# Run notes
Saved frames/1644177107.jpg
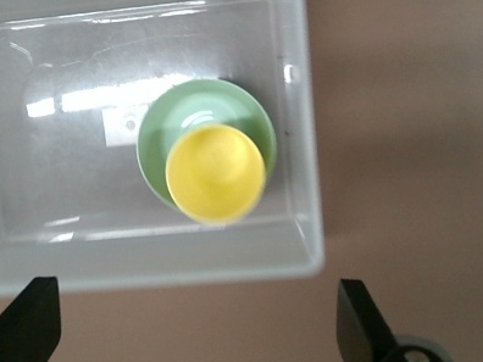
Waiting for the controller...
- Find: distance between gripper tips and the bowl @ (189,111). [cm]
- ~30.0 centimetres
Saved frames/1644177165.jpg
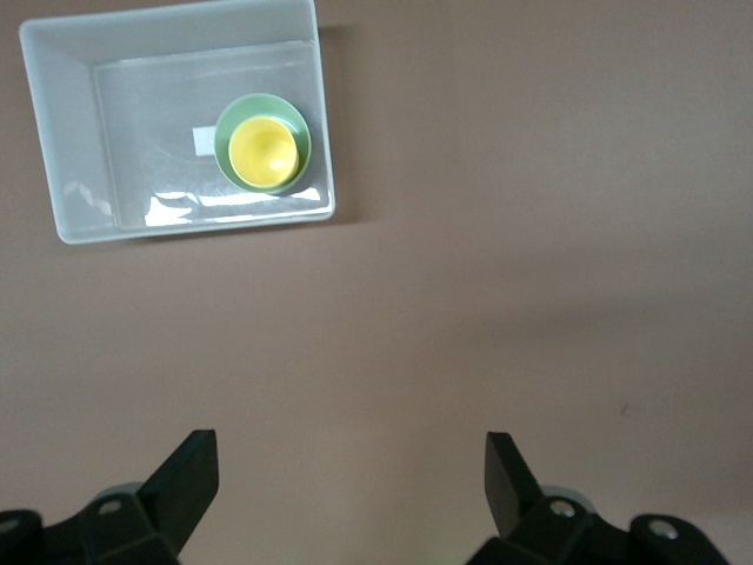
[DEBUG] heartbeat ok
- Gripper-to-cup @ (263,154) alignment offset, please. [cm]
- left by 12.6 centimetres / up by 18.5 centimetres
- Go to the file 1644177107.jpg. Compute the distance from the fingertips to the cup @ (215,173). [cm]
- ~21.6 centimetres
